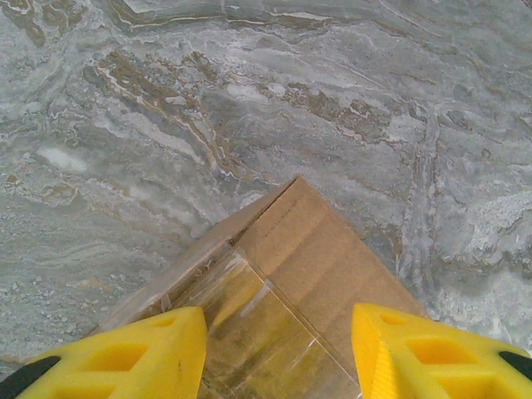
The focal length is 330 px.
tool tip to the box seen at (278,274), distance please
About 0.5 inches.

